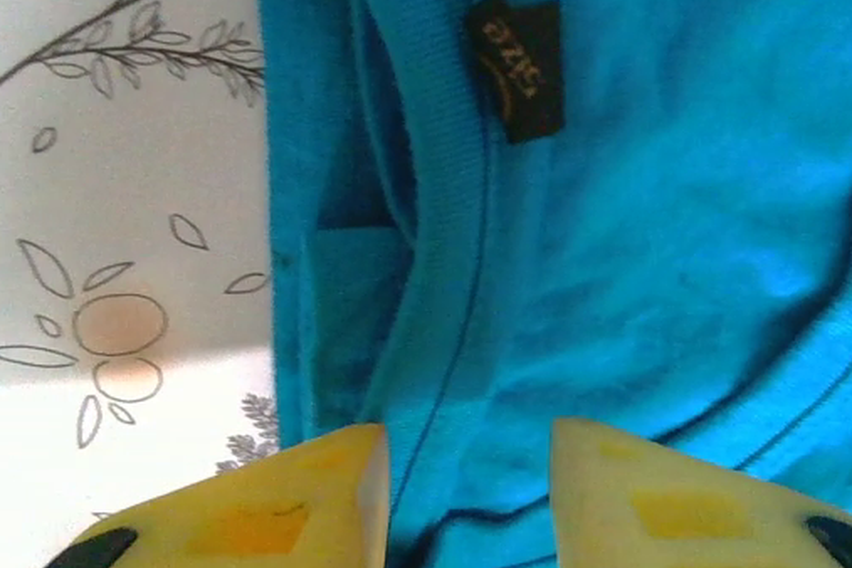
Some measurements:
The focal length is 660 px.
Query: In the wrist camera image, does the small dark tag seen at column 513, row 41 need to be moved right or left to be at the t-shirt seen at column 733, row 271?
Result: right
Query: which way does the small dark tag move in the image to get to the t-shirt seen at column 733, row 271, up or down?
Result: down
